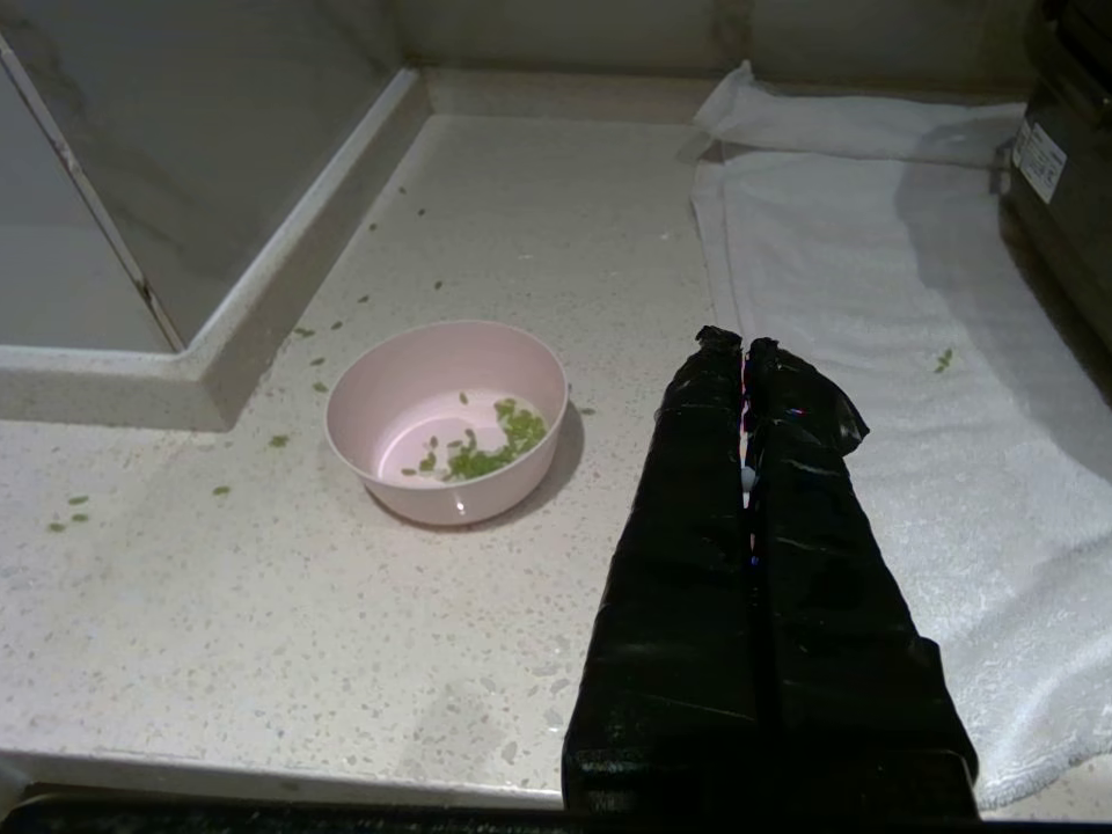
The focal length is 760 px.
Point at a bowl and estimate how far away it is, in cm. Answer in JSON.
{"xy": [417, 397], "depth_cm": 42.2}
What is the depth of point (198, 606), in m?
0.34
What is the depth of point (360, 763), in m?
0.30
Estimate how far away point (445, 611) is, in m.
0.35
